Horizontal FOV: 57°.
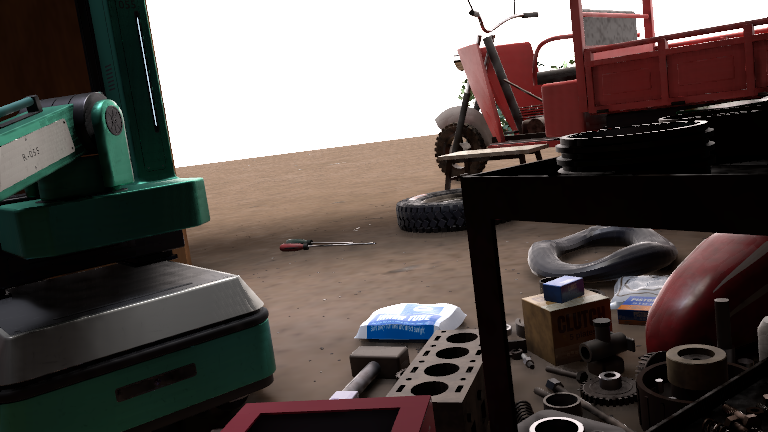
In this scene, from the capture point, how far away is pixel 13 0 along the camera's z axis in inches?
106.48

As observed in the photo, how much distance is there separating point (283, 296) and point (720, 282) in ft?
4.26

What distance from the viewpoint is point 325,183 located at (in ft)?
19.77

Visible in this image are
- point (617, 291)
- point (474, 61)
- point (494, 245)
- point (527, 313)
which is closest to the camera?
point (494, 245)

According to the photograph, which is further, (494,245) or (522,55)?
(522,55)

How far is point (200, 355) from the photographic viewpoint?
123.9 cm

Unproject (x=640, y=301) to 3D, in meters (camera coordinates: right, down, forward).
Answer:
(0.563, 0.188, 1.552)

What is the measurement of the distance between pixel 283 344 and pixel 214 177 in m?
7.72

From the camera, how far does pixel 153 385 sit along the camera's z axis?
1.19 meters

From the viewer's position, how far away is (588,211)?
0.48 meters

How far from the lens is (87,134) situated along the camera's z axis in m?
1.25

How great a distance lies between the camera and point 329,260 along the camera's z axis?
265.6 cm

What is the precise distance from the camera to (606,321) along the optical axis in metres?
1.25

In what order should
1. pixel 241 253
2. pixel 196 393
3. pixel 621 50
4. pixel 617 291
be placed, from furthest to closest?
pixel 621 50
pixel 241 253
pixel 617 291
pixel 196 393

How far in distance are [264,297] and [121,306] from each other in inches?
39.88

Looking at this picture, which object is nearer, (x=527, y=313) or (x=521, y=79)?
(x=527, y=313)

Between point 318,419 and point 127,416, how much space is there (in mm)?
599

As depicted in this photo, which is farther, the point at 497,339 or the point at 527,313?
the point at 527,313

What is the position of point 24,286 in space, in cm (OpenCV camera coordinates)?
(-77.0, 15.1, 151.3)

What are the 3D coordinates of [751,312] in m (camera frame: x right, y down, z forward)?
(0.665, 0.175, 1.279)

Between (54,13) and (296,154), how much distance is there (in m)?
10.36

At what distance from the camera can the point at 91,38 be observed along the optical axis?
5.008ft

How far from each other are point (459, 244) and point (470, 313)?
894mm
